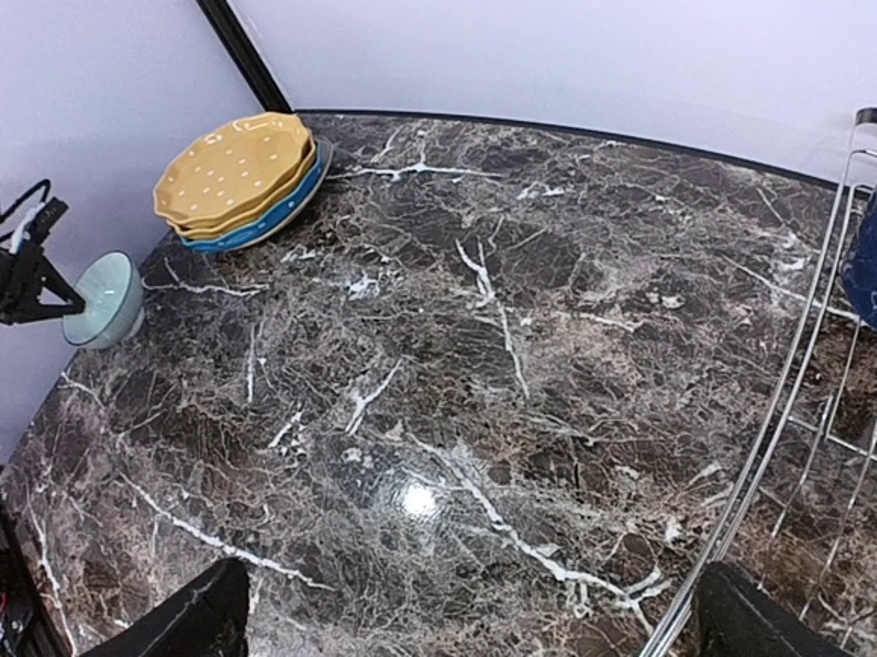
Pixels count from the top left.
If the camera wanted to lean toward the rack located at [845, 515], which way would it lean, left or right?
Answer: right
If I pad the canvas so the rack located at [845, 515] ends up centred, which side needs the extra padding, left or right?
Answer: right
